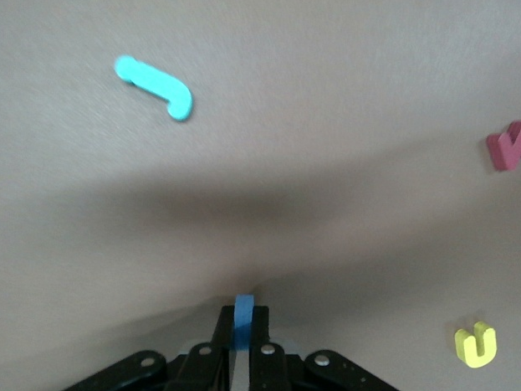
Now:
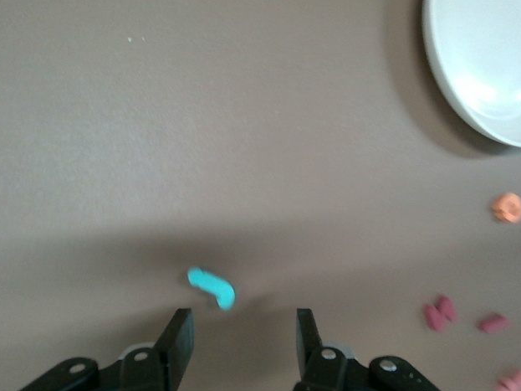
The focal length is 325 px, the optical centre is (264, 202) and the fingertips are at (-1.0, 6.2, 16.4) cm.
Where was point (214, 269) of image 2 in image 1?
[160, 63]
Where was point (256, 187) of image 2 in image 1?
out of view
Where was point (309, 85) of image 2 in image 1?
out of view
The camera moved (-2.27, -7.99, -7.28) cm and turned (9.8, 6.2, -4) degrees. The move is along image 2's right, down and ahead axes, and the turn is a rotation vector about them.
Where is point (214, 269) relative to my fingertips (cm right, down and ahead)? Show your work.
Same point in image 1: (160, 63)
Lens distortion: small
With the camera's turn undone = (160, 63) rotated by (-9.8, -6.2, 4) degrees = (135, 113)
Disparity in y = 113 − 269 = -156 px
Pixels from centre = 113 − 202 = -89 px
Depth = (focal length × move down − pixels from centre × move ahead) ÷ disparity = (325 × (-7.99) − (-89) × (-7.28)) ÷ (-156) = (-2596.75 − 647.92) ÷ (-156) = -3244.67 ÷ (-156) = 20.8 cm
Right of the camera = (x − centre x) × depth ÷ focal length = (214 − 264) × 20.8 ÷ 325 = -3.2 cm
Down from the camera = (y − centre y) × depth ÷ focal length = (269 − 202) × 20.8 ÷ 325 = 4.3 cm
From the fingertips = (right, down, depth) − fingertips = (-3.2, 4.3, 20.8) − (-1.0, 6.2, 16.4) = (-2.2, -1.9, 4.4) cm
Would closing now pinch that exact spot? no
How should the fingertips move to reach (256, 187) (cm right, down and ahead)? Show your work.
Same point in image 1: out of view, so can't triangulate
Depth ≈ 22.2 cm
Right of the camera = (x − centre x) × depth ÷ focal length = (256 − 264) × 22.2 ÷ 325 = -0.5 cm
Down from the camera = (y − centre y) × depth ÷ focal length = (187 − 202) × 22.2 ÷ 325 = -1.0 cm
From the fingertips = (right, down, depth) − fingertips = (-0.5, -1.0, 22.2) − (-1.0, 6.2, 16.4) = (0.5, -7.2, 5.8) cm
Would closing now pinch that exact spot? no
